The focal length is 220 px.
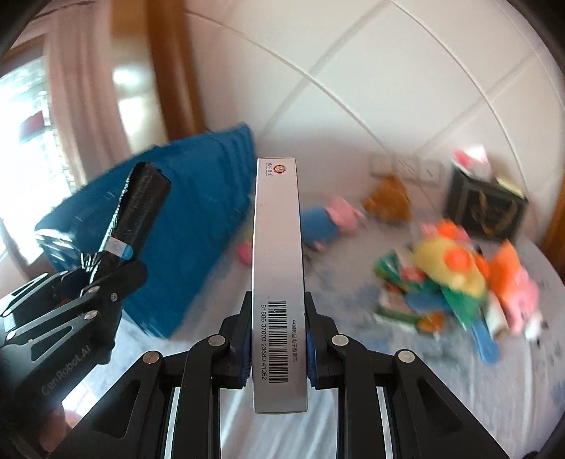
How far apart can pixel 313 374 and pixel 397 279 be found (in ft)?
1.295

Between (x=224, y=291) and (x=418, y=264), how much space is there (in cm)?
39.9

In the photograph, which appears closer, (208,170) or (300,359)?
(300,359)

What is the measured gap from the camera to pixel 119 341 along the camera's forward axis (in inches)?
13.43

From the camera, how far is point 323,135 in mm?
681

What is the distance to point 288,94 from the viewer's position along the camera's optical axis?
2.092ft

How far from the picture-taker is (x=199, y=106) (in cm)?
70.9

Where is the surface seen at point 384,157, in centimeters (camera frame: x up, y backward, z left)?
(24.1, -64.0, -33.4)

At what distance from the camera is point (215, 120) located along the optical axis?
2.522ft

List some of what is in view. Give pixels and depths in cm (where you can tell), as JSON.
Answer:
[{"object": "table", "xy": [449, 381]}, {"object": "flat silver-edged carton", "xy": [278, 268], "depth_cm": 10.4}, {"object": "wall", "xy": [372, 86], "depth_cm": 53.1}, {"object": "bin", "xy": [197, 219], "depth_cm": 37.0}]

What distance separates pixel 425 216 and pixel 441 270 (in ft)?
1.341

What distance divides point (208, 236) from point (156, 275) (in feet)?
0.474

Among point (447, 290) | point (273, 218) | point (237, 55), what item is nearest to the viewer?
point (273, 218)

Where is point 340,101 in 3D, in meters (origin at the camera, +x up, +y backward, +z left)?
(0.410, -0.595, -0.183)

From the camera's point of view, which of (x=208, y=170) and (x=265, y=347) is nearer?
(x=265, y=347)

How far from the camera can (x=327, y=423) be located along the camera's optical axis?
21.3 centimetres

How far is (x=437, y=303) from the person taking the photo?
340 millimetres

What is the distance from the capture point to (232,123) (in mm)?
760
